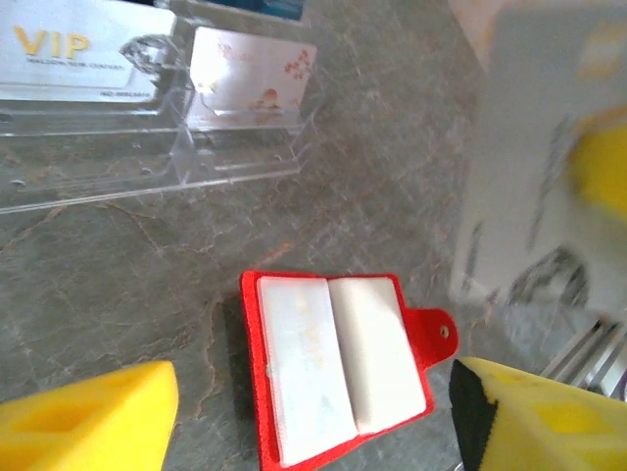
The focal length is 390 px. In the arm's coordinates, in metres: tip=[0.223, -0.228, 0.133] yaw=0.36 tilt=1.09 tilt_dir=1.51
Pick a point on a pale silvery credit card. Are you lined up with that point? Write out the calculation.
Pale silvery credit card: at (69, 49)
Spot straight below the gripper: (158, 409)
Error right in the image ≈ -0.080 m
Error up in the image ≈ 0.138 m
Image right, in the arm's axes = (cos(yaw), sin(yaw)) = (cos(0.36), sin(0.36)) = (0.936, 0.352)
Image up, in the arm's axes = (-sin(yaw), cos(yaw)) = (-0.352, 0.936)
Move = error right * image right + error up * image up = -0.080 * (0.936, 0.352) + 0.138 * (-0.352, 0.936) = (-0.123, 0.101) m
Target = tip + move = (0.223, -0.228) + (-0.123, 0.101) = (0.100, -0.127) m
Distance to move = sqrt((-0.123)^2 + 0.101^2) = 0.159 m
Lined up (within 0.02 m)? 0.159 >= 0.02, so no
